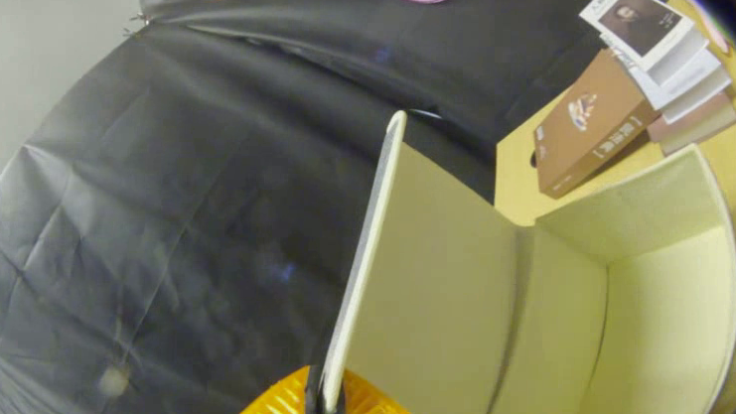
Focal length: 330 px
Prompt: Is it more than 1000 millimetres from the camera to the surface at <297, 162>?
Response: No

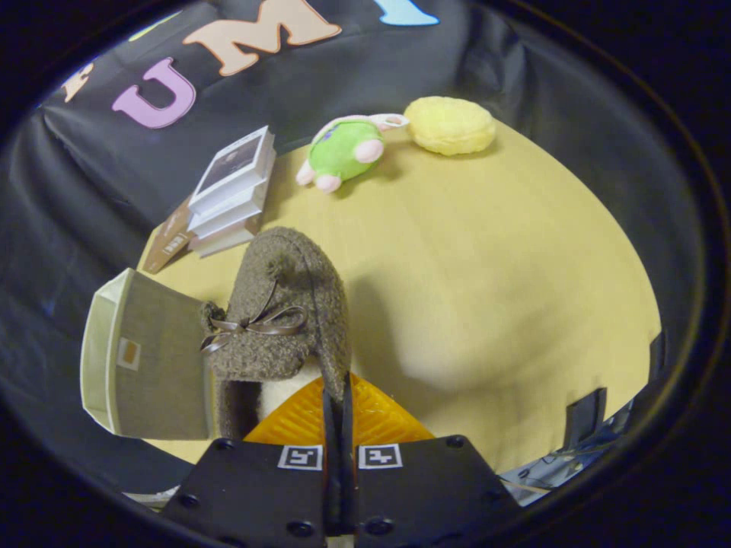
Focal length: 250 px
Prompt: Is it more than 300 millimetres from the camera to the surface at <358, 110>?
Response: Yes

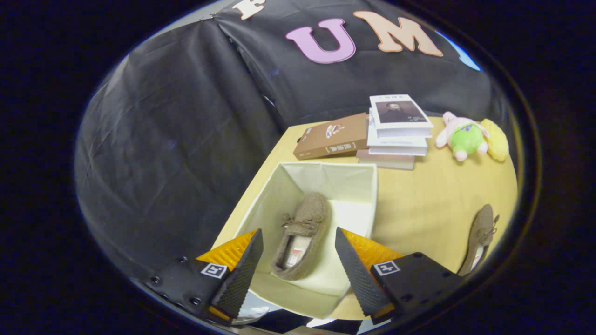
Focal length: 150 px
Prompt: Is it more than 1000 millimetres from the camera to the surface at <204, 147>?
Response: No

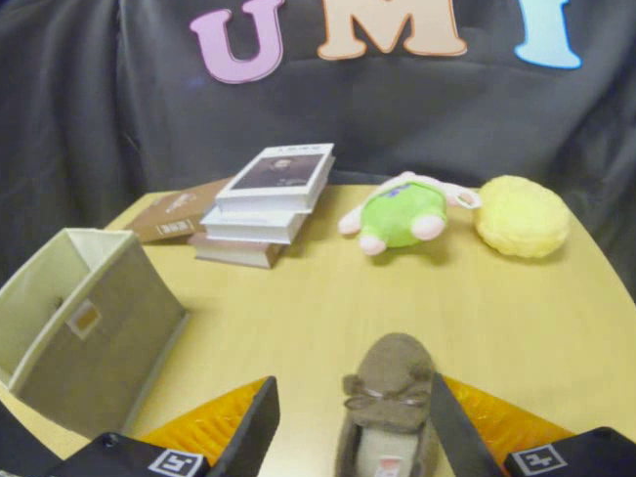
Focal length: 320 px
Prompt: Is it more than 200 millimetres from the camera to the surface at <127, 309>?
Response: Yes

